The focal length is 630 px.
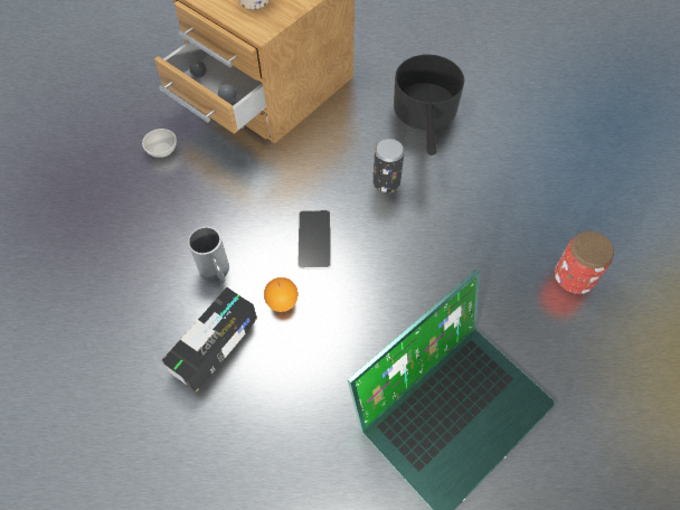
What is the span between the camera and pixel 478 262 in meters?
1.381

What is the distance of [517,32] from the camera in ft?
5.797

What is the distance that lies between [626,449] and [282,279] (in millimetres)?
734

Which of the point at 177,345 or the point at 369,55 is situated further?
the point at 369,55

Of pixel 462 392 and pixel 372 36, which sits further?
pixel 372 36

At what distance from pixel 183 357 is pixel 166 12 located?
1.102m

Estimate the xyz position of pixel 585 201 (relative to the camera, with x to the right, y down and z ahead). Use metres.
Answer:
(0.572, -0.124, 1.464)

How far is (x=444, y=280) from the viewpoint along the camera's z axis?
4.457ft

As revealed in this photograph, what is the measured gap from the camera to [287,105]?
4.949 feet

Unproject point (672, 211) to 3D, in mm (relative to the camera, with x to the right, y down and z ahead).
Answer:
(769, -99, 1449)

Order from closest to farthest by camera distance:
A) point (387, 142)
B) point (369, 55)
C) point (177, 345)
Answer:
point (177, 345)
point (387, 142)
point (369, 55)

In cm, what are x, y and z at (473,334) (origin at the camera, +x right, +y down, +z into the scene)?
(27.2, 16.3, 127.9)

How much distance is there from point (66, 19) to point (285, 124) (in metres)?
0.775

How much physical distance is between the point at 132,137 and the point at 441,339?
0.922m

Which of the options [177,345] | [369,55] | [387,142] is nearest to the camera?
[177,345]

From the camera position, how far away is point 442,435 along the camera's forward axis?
117.4cm

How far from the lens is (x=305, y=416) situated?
47.48 inches

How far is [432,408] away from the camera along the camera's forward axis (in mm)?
1199

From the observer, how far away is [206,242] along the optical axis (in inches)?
52.76

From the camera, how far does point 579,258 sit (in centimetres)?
124.6

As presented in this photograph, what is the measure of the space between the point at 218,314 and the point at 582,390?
728 millimetres

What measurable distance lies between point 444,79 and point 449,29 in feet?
0.778
